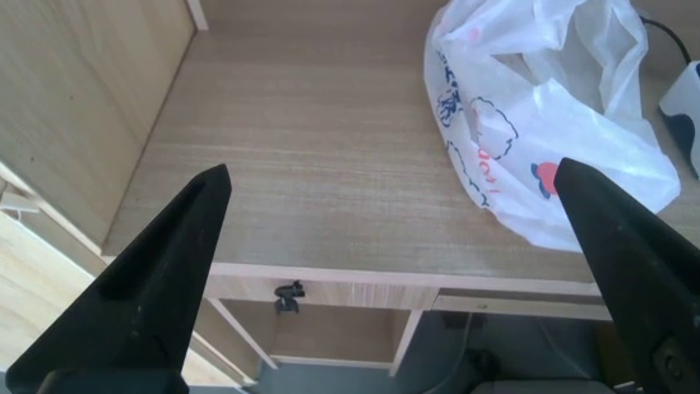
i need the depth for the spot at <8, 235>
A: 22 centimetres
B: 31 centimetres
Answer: B
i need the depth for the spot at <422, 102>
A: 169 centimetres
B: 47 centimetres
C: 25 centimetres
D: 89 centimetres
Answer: B
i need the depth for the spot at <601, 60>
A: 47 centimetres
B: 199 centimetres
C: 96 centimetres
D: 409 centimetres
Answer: A
